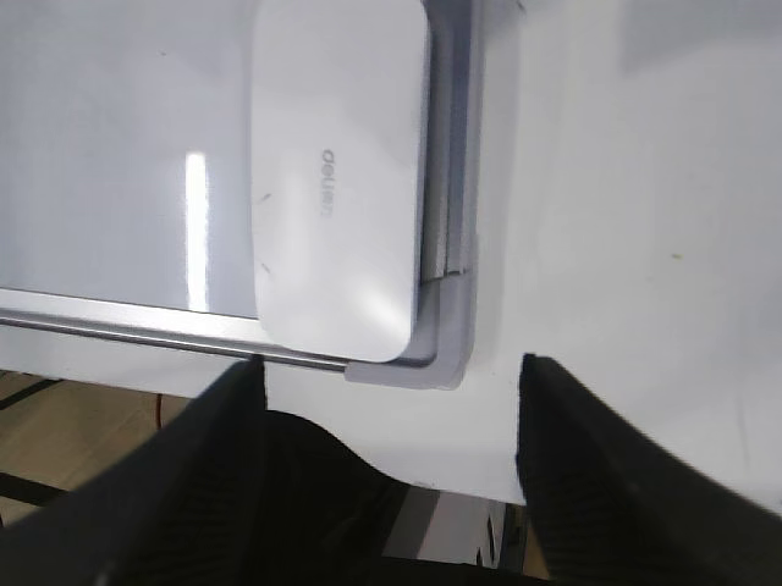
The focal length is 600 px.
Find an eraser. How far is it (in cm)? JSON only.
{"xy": [336, 183], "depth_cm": 20.7}
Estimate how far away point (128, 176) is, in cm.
26.6
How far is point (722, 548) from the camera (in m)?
0.062
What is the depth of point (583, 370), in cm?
24.2
